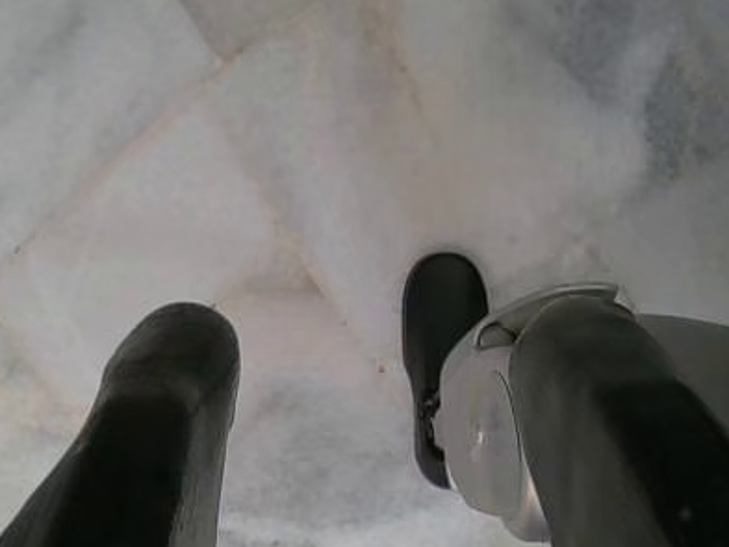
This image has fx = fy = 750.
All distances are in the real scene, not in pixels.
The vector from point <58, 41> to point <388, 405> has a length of 39 cm.
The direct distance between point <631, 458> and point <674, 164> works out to 58 cm.
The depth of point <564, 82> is 60 cm.
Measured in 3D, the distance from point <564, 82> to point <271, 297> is 28 cm.
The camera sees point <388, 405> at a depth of 61 cm.
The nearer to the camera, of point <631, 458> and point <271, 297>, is point <631, 458>.
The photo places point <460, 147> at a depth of 60 cm.
